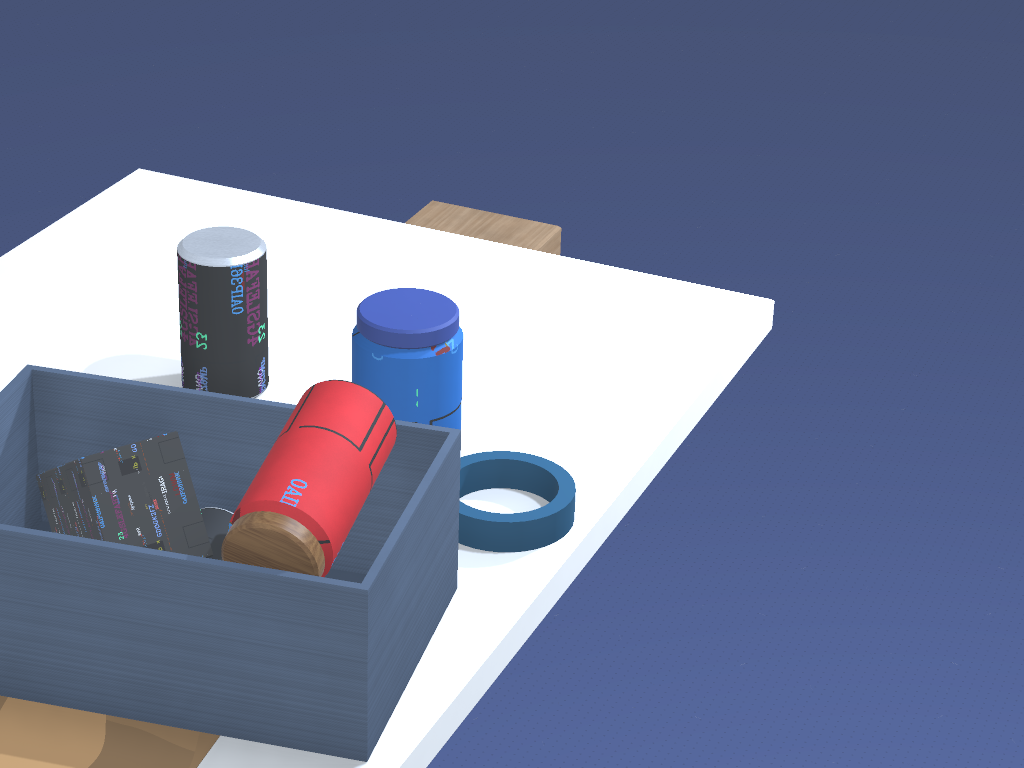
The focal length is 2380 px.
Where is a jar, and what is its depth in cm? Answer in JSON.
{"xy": [411, 354], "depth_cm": 165.4}
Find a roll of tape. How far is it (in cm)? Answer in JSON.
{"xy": [521, 524], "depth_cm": 161.3}
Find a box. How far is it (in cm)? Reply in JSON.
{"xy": [129, 498], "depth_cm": 145.1}
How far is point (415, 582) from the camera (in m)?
1.46
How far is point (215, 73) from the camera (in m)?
4.85
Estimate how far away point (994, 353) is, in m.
3.82
